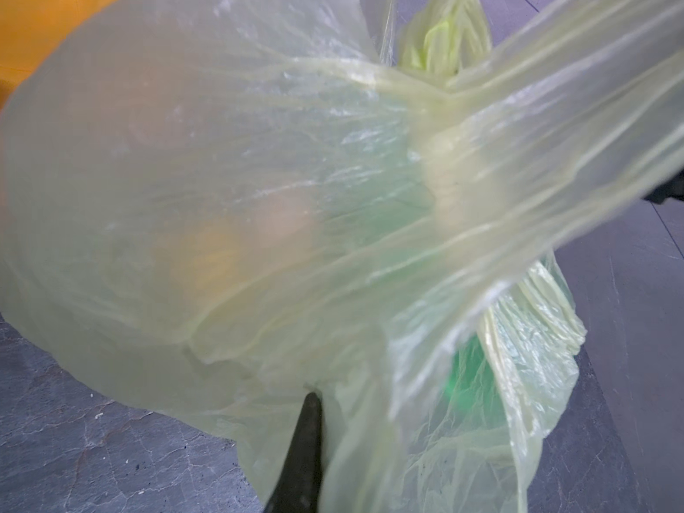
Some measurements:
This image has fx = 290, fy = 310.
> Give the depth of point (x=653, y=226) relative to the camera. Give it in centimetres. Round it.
About 61 centimetres
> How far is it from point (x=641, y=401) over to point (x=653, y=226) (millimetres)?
About 319 millimetres
